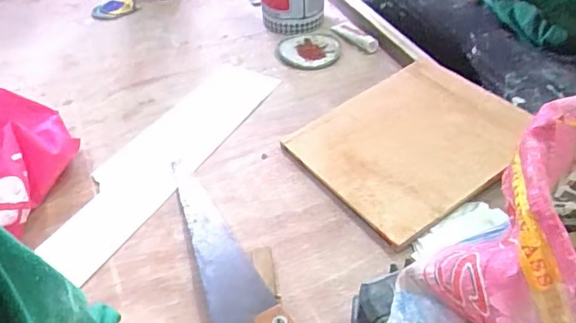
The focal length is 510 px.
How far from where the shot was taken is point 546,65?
1131 mm

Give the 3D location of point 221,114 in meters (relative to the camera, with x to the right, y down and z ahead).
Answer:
(-0.139, -0.099, 1.066)

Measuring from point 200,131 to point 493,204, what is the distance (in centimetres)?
55.9

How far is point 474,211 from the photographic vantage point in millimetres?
850

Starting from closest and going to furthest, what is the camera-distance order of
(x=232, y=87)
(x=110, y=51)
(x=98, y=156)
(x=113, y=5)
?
1. (x=98, y=156)
2. (x=232, y=87)
3. (x=110, y=51)
4. (x=113, y=5)

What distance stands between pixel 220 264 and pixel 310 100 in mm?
476

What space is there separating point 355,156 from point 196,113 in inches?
13.68

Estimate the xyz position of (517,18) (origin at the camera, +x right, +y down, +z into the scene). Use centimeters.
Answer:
(56.0, -34.9, 125.1)

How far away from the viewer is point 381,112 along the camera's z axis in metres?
0.99

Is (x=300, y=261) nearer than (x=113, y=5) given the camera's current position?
Yes

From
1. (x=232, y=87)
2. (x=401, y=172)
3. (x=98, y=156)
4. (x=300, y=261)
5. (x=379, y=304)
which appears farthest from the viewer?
(x=232, y=87)

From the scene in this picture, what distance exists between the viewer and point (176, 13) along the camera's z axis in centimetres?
144.9

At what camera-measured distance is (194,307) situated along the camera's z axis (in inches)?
28.90

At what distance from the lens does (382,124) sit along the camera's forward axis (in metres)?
0.97

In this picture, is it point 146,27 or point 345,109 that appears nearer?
point 345,109

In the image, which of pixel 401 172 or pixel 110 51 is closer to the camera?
pixel 401 172

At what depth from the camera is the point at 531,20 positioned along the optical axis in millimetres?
1209

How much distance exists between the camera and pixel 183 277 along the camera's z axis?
774 mm

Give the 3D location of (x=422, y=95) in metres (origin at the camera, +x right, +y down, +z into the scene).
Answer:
(0.270, -0.132, 1.024)

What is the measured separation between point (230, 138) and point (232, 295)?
0.39m

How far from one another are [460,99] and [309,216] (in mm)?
406

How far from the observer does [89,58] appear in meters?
1.27

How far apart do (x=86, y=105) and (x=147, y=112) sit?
158 millimetres
